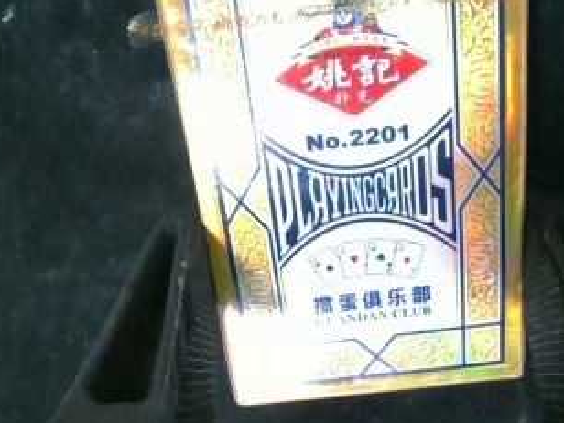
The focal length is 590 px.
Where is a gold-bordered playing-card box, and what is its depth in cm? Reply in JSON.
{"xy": [343, 13], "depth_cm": 9.7}
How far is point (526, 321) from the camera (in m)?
0.12
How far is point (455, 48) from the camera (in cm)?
9.9
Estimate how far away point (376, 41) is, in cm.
9.9
